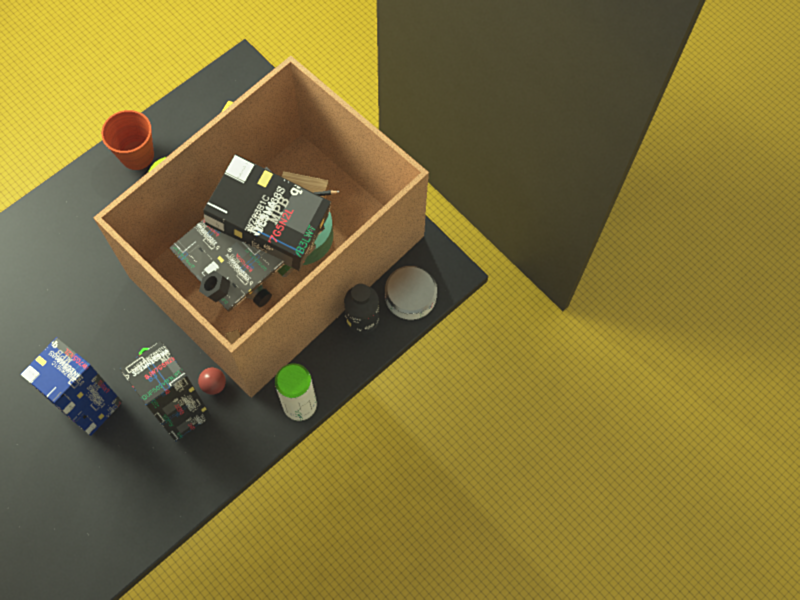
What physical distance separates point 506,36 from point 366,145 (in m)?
0.400

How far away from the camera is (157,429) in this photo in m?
1.587

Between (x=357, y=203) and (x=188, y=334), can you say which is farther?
(x=357, y=203)

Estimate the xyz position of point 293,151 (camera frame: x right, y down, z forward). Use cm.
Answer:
(-18.8, -26.2, 177.5)

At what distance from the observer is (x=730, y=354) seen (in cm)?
240.9

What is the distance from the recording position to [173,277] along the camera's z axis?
168.2 cm

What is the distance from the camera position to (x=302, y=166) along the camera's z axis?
176.4cm

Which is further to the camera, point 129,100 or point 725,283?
point 129,100

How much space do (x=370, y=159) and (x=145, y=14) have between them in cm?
141.8

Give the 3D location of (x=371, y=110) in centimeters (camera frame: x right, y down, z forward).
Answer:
(-7.5, -49.9, 265.4)

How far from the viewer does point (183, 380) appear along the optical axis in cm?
140.7

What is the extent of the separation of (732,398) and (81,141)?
174.6cm

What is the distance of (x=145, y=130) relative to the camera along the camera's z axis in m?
1.741

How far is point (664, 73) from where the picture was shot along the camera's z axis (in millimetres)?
1533

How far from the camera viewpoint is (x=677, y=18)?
142.8 centimetres

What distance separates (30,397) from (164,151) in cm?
48.3
